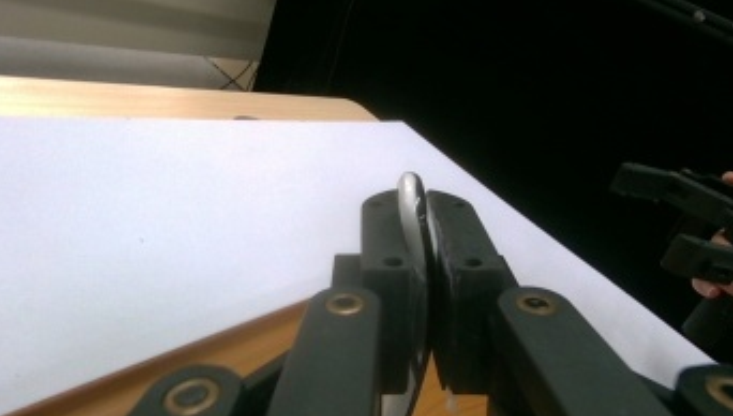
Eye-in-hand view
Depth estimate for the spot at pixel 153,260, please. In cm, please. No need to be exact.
It's roughly 28 centimetres from the lens.

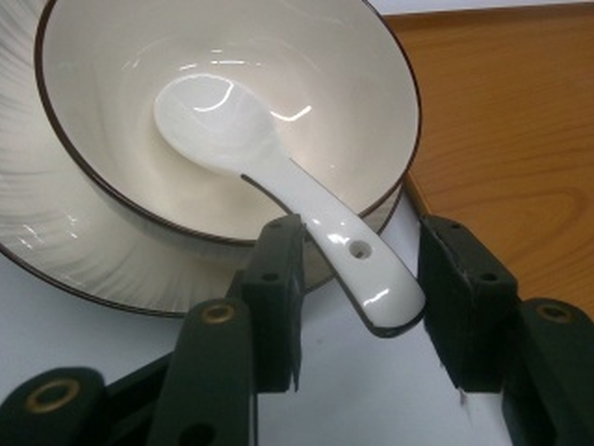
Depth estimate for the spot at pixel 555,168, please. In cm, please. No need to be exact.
It's roughly 24 centimetres from the lens.

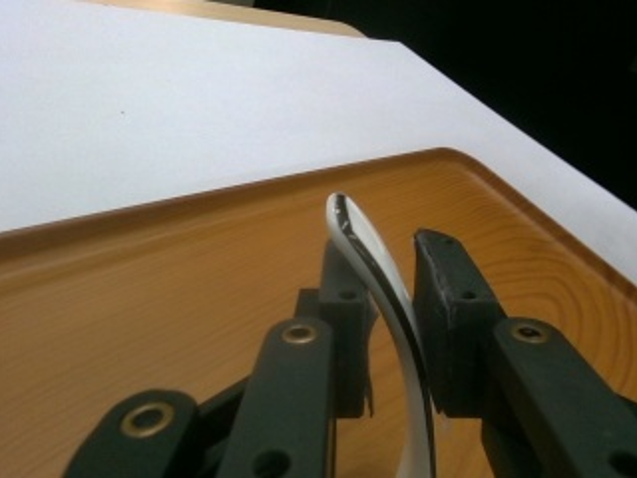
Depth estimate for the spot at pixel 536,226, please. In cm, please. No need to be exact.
It's roughly 33 centimetres from the lens.

